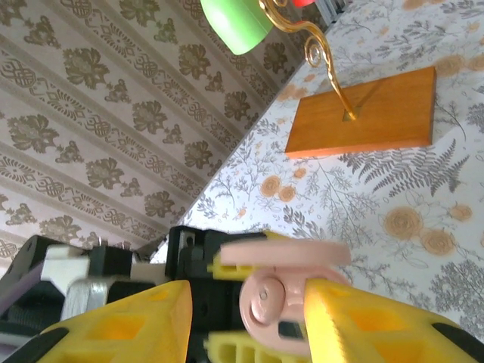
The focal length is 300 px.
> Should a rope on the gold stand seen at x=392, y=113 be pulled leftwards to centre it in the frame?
yes
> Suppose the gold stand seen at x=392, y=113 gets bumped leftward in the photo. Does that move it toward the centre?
yes
